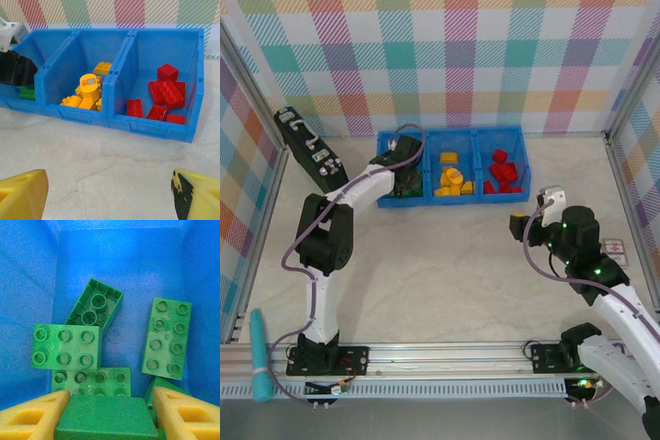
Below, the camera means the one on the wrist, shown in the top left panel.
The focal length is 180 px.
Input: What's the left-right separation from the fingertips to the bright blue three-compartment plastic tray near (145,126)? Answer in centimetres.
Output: It's 6.7 cm right.
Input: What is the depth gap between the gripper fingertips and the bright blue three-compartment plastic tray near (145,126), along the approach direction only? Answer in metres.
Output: That'd be 0.208 m.
